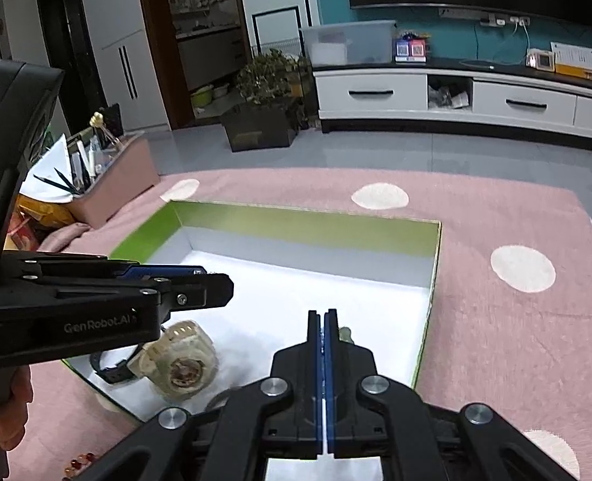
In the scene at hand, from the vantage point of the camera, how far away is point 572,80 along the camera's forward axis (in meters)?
1.139

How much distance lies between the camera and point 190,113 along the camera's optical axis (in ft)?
9.081

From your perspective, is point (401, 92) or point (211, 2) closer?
point (401, 92)

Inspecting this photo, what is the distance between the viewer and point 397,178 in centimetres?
44.2

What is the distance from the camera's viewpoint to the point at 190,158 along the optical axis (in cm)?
196.9

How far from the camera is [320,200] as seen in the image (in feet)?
1.409

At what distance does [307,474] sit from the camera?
6.83 inches

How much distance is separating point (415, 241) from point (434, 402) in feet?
0.411

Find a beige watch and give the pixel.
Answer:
(179,362)

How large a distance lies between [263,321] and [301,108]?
5.930 ft

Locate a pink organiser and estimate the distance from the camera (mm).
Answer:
(112,187), 506 mm

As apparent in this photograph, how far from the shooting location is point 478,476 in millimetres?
49

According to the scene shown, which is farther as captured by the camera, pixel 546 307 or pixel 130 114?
pixel 130 114

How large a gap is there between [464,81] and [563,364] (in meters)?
1.743

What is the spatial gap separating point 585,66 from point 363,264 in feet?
6.858

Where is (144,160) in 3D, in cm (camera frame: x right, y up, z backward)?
(-28.0, 14.5, -55.4)

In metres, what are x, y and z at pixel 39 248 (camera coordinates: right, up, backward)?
(-0.456, -0.016, -0.458)

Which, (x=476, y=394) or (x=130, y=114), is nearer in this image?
(x=476, y=394)

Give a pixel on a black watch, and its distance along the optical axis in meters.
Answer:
(112, 370), 0.241 meters

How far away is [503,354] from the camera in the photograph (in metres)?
0.209
